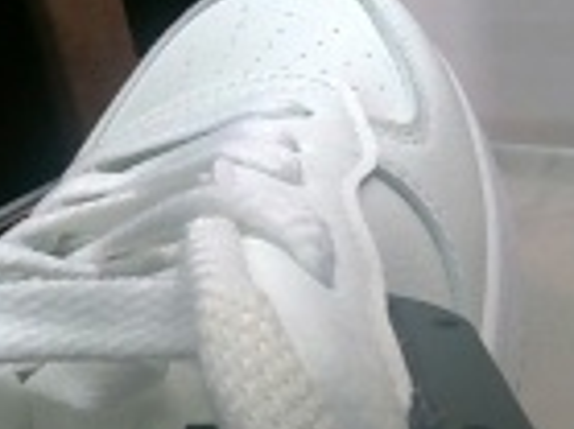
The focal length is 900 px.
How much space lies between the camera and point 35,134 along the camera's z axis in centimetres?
157.0

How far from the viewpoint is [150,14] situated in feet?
5.04

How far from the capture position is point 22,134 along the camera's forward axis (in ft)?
5.08

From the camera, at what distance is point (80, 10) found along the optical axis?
1.55m
